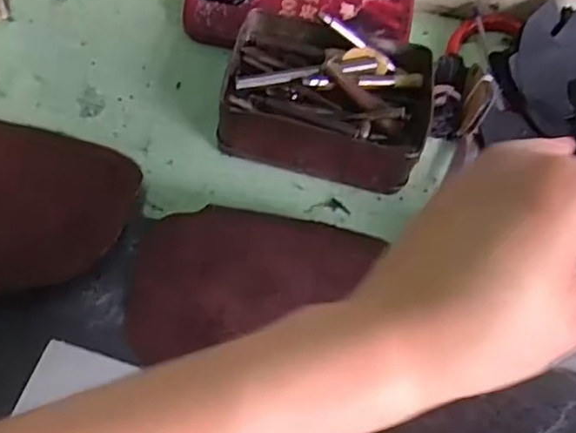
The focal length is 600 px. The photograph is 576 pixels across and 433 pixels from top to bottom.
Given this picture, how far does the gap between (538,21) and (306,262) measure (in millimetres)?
241

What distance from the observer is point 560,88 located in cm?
41.4

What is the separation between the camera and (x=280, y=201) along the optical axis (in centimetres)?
37.7

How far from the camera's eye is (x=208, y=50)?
430mm

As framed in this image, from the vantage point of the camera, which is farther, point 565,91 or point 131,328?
point 565,91

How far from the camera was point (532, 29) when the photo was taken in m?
0.41

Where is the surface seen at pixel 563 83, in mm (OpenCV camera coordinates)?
(187, -91, 416)

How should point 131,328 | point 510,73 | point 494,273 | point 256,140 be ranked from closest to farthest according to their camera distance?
point 494,273
point 131,328
point 256,140
point 510,73

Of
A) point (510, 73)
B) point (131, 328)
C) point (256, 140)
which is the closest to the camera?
point (131, 328)

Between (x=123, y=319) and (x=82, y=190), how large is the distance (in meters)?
0.08

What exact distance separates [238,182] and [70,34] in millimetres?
170

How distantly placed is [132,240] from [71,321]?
0.172ft

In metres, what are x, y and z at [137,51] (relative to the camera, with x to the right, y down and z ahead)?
(-0.107, -0.116, 0.423)

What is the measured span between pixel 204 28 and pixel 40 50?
0.12 metres

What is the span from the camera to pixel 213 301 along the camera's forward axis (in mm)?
309

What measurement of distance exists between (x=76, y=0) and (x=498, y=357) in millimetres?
393

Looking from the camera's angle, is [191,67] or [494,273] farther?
[191,67]

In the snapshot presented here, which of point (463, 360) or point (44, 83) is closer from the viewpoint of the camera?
point (463, 360)

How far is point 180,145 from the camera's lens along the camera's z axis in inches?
15.30

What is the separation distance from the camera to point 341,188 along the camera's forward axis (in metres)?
0.38

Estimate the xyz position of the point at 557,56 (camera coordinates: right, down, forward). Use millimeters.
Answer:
(186, -110, 422)

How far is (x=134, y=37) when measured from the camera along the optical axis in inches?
16.91

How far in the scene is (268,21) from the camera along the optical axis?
40.4 cm
